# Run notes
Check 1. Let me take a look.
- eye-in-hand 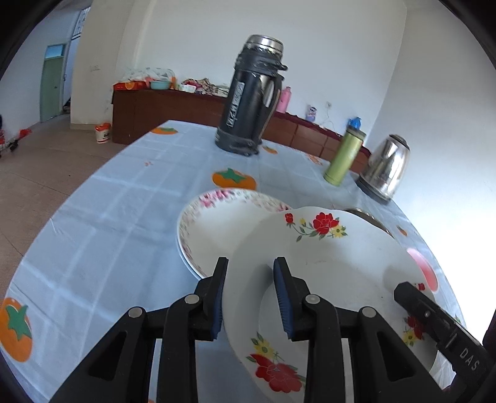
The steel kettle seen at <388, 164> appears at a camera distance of 514 millimetres.
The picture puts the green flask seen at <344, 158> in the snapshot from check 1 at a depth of 485 millimetres.
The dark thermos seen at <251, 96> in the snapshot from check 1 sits 404 millimetres from the camera.
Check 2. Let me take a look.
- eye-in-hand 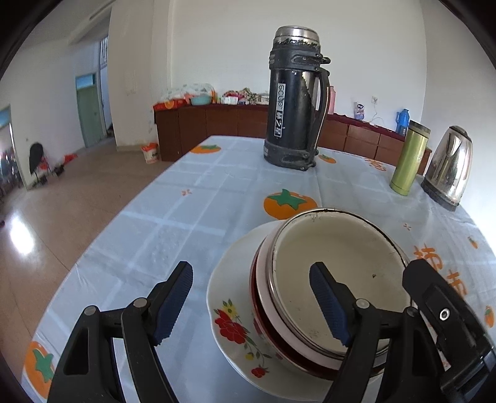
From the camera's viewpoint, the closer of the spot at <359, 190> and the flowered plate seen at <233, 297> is the flowered plate seen at <233, 297>.
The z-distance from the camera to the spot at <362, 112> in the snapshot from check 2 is 1842 millimetres.
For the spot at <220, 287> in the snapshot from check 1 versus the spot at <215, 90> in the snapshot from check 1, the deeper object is the spot at <215, 90> in the snapshot from check 1.
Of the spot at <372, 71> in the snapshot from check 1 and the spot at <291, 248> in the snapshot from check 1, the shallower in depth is the spot at <291, 248> in the snapshot from check 1.
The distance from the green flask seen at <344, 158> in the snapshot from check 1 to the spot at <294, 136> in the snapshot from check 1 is 1772 millimetres.
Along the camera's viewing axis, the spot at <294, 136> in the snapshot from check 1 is 2075 millimetres out.
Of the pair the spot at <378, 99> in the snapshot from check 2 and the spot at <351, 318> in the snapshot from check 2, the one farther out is the spot at <378, 99> in the snapshot from check 2.
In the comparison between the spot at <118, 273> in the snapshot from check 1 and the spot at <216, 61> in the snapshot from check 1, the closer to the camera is the spot at <118, 273> in the snapshot from check 1.
